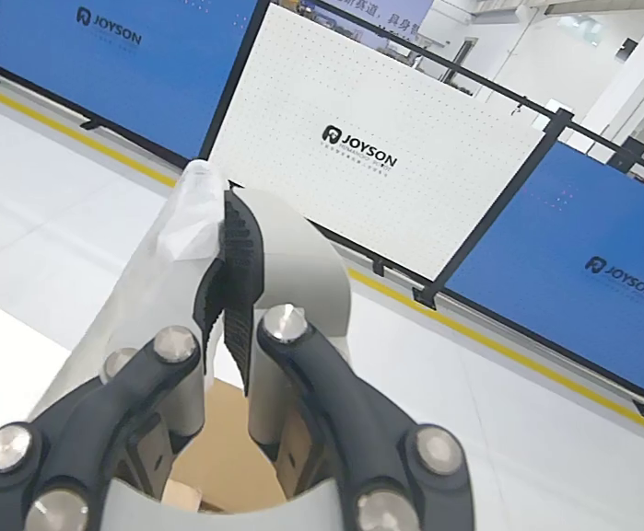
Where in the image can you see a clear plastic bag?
(169,258)

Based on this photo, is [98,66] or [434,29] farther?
[434,29]

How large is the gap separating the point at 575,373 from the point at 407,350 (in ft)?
4.34

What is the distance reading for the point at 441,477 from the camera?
0.07 meters

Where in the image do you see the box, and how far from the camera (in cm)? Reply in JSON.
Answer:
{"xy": [220, 465], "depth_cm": 41.0}

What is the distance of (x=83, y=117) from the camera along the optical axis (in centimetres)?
230.2

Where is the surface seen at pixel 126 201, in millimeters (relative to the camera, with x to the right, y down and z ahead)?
(-907, -251, 1910)

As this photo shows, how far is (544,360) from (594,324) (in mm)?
346

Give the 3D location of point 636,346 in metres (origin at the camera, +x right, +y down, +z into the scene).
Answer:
(1.671, 0.448, 2.707)

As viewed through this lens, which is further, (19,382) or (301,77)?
(301,77)

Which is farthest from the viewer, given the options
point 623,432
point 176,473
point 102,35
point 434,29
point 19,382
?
point 434,29

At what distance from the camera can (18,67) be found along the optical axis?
2.16 metres

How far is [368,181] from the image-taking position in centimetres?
240.1

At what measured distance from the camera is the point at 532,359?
274.9 centimetres

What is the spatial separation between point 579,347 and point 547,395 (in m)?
0.41

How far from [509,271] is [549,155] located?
0.65m

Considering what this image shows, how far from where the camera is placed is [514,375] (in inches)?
98.29

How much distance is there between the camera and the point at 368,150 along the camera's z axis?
232.2 centimetres

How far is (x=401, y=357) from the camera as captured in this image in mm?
2089
